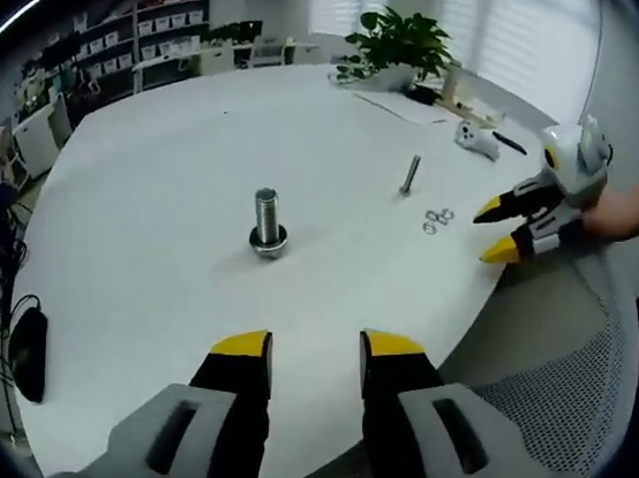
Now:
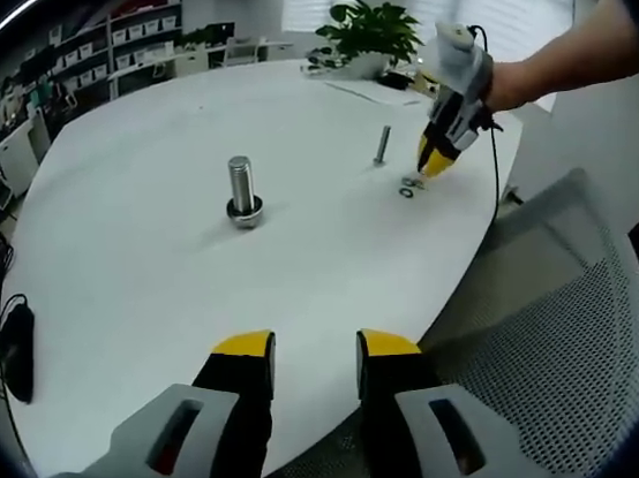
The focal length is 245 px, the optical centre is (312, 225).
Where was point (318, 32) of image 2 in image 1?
[348, 39]
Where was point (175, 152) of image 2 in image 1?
[198, 163]
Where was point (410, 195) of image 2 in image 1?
[432, 230]
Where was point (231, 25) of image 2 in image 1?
[258, 24]
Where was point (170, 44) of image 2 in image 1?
[196, 38]
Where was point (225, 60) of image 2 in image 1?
[251, 58]
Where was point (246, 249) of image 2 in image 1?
[268, 280]
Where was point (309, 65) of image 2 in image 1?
[337, 73]
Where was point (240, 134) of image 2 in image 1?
[265, 148]
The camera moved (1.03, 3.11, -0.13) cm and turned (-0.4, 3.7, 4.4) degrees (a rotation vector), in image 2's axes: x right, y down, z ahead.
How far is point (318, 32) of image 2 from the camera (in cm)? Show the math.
In image 1: (348, 39)
Lens distortion: too large to triangulate
Estimated depth ≈ 76.4 cm
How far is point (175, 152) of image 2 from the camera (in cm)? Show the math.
In image 1: (198, 163)
Lens distortion: too large to triangulate
Estimated depth ≈ 33.4 cm
